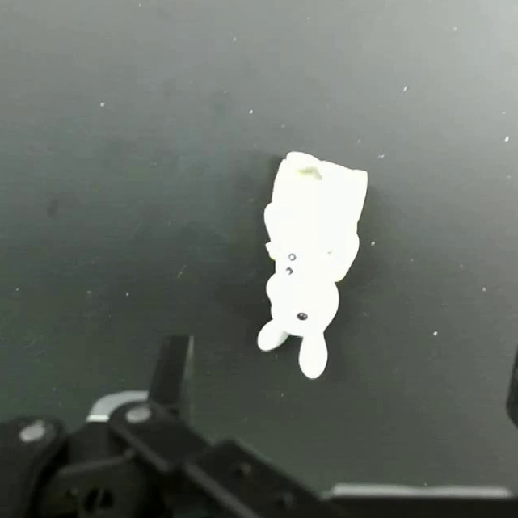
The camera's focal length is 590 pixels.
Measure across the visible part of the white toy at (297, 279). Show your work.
True size ~ 9.2 cm
Edges: (278, 346), (331, 162)
Size in pixels = sqrt((331 - 278)**2 + (346 - 162)**2) = 191 px
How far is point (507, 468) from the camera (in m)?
0.32
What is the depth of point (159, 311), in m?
0.29
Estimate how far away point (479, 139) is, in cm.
26.1
